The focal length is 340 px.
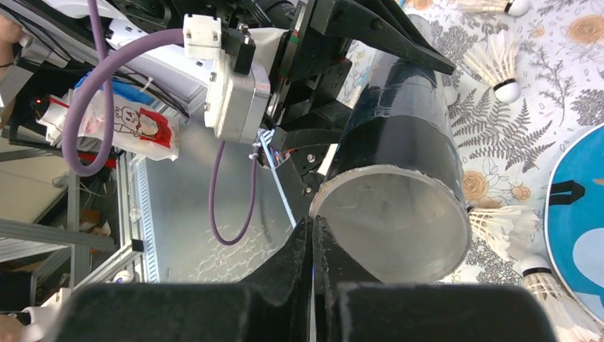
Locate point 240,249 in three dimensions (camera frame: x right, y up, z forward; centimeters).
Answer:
(-11.0, -13.9, 59.9)

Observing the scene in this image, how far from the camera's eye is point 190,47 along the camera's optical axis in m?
0.17

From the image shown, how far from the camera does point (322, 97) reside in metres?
0.29

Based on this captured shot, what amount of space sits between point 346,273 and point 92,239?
2.63 m

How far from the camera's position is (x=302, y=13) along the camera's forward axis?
0.21 meters

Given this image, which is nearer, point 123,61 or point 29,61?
point 123,61

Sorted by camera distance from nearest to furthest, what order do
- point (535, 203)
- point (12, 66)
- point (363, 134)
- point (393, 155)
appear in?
point (393, 155), point (363, 134), point (535, 203), point (12, 66)

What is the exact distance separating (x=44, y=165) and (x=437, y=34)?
10.981ft

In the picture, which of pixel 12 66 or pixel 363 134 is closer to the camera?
pixel 363 134

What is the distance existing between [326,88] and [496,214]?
232mm

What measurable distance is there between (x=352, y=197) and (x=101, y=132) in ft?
2.26

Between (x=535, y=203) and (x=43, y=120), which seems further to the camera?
(x=43, y=120)

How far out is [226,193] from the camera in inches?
26.32

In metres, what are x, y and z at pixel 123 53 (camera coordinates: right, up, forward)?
(-0.089, 0.059, 0.172)

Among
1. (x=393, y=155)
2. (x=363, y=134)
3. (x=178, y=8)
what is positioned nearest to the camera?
(x=393, y=155)

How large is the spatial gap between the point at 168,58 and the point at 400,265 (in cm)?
46.1

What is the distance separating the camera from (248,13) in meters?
0.26

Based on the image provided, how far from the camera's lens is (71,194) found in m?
2.47

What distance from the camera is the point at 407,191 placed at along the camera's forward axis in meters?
0.15

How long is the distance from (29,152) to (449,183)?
3310 millimetres

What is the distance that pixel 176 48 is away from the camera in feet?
1.57

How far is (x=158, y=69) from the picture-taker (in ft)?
2.50

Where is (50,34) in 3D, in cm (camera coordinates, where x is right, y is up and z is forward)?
(-45.8, 24.8, 63.1)
